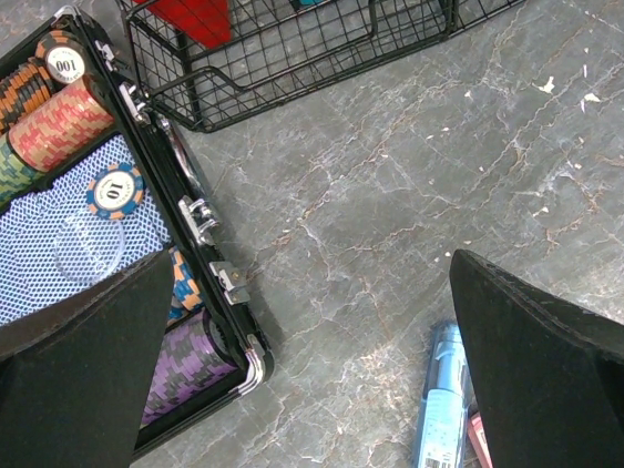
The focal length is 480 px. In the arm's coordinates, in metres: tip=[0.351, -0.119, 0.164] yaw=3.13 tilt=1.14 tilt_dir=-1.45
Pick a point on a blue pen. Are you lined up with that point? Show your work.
Blue pen: at (446, 398)
Spot straight below the gripper: (382, 290)
Offset right in the picture ≈ 0.034 m
Offset up in the picture ≈ -0.059 m
Picture right, in the arm's axes = (cos(yaw), sin(yaw)) = (cos(3.13), sin(3.13)) = (-1.000, 0.012)
Picture up, in the arm's axes = (-sin(yaw), cos(yaw)) = (-0.012, -1.000)
Move = offset right × picture right + offset up × picture up = 0.034 × (-1.000, 0.012) + (-0.059) × (-0.012, -1.000) = (-0.033, 0.059) m
Goal = tip + move = (0.351, -0.119) + (-0.033, 0.059) = (0.318, -0.060) m
Distance to move = √((-0.033)² + 0.059²) = 0.068 m
Lined up (within 0.02 m)? 0.068 ≥ 0.02, so no
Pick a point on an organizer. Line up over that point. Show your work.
Organizer: at (344, 1)
Spot straight below the gripper: (382, 290)
Offset right in the picture ≈ -0.017 m
Offset up in the picture ≈ 0.197 m
Picture right, in the arm's axes = (cos(yaw), sin(yaw)) = (cos(3.13), sin(3.13)) = (-1.000, 0.012)
Picture up, in the arm's axes = (-sin(yaw), cos(yaw)) = (-0.012, -1.000)
Move = offset right × picture right + offset up × picture up = -0.017 × (-1.000, 0.012) + 0.197 × (-0.012, -1.000) = (0.015, -0.197) m
Goal = tip + move = (0.351, -0.119) + (0.015, -0.197) = (0.366, -0.316) m
Distance to move = √(0.015² + (-0.197)²) = 0.198 m
Lined up already (within 0.02 m)? 0.198 ≥ 0.02, so no
